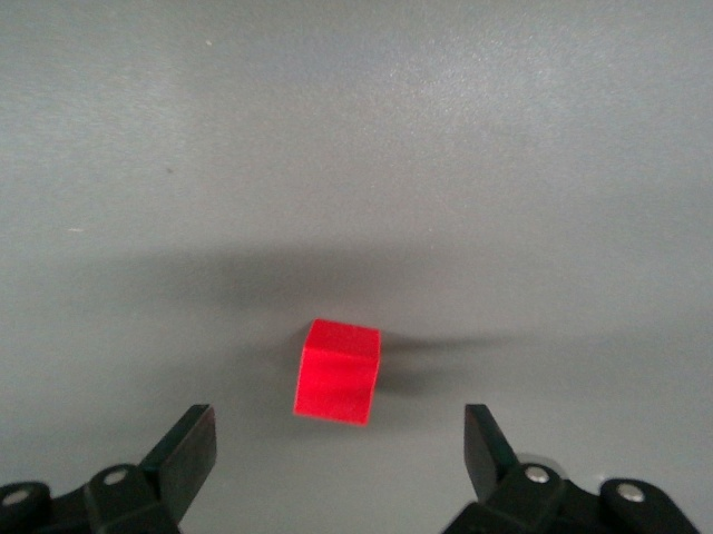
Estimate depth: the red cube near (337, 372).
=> around 195 mm
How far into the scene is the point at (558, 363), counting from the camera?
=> around 229 mm
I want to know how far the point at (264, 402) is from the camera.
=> around 240 mm
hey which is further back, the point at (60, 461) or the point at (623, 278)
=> the point at (60, 461)
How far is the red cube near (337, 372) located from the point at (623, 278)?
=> around 152 mm
